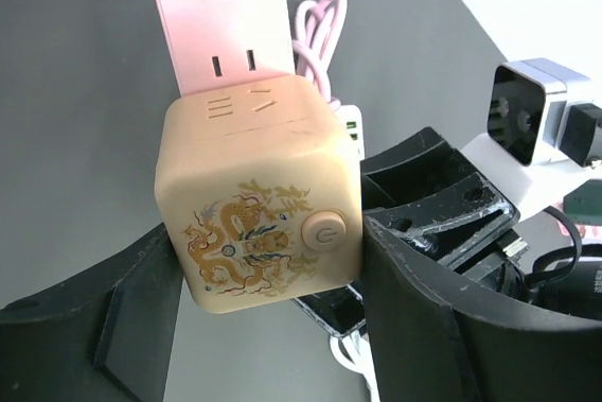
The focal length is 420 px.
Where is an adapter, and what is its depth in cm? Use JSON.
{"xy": [257, 179], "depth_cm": 11.3}
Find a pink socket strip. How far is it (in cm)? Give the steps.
Location: (226, 22)
Endpoints: (167, 43), (287, 19)
Size in pixels = sqrt((287 - 167)^2 + (43 - 19)^2) = 122 px
Physical size: about 4.2 cm
Distance = focal length * physical size / size in pixels = 420 * 4.2 / 122 = 14.5 cm
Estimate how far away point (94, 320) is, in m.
0.07
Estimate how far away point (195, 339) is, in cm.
27.1
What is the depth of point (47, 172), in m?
0.22
